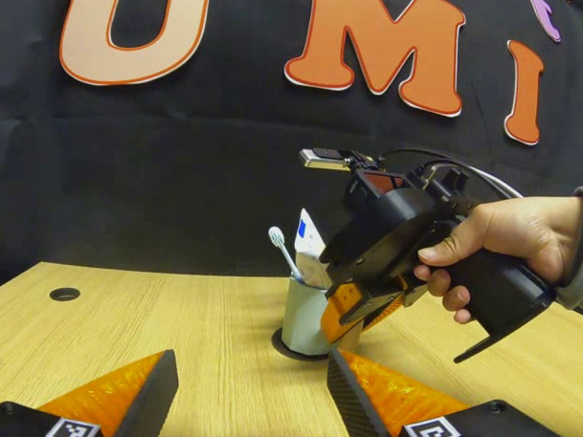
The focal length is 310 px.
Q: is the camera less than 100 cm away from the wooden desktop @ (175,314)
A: Yep.
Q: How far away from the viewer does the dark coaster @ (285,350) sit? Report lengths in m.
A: Roughly 0.381 m from the viewpoint.
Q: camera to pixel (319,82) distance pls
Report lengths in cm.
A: It's roughly 46.7 cm from the lens.
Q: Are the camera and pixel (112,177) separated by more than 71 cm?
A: Nope.
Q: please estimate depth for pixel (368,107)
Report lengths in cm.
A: It's 50.3 cm away.
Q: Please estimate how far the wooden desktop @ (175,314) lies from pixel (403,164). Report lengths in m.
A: Approximately 0.508 m.
